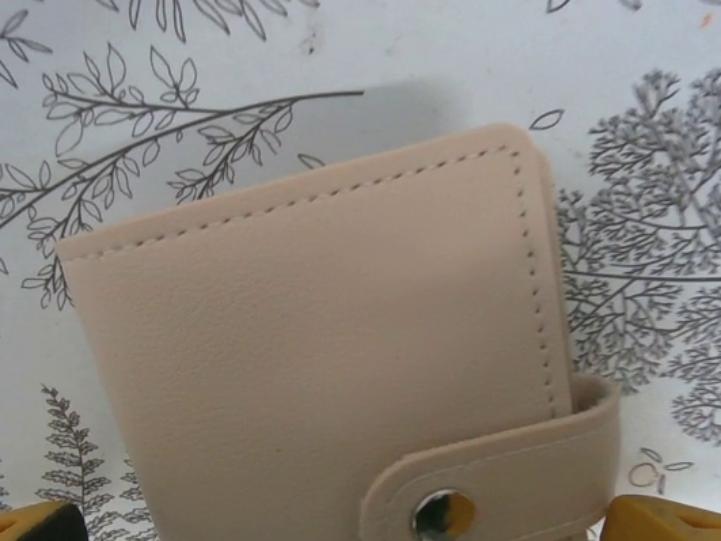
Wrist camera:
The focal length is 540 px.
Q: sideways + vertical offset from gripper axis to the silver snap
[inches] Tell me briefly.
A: About 0.6 inches to the right and 0.5 inches up.
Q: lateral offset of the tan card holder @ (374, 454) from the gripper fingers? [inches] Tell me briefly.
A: Probably 0.2 inches to the right.
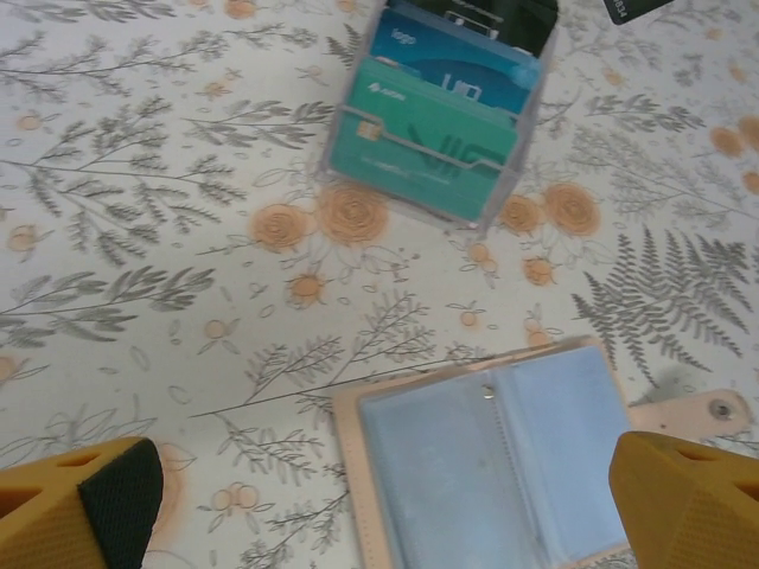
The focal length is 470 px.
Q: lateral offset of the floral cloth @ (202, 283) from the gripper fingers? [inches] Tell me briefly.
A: Probably 3.5 inches to the left.
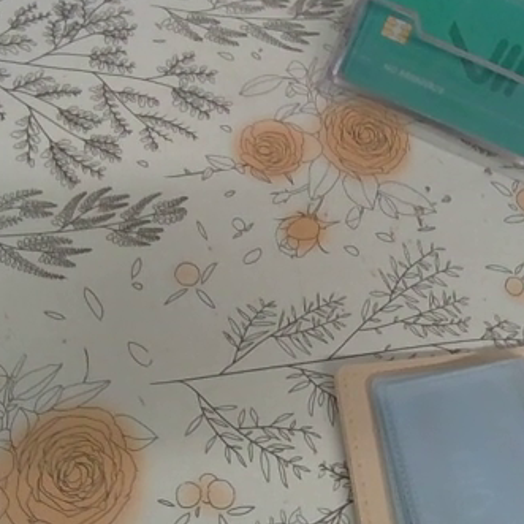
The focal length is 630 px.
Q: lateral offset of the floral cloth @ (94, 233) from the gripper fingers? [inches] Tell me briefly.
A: Probably 2.8 inches to the left.
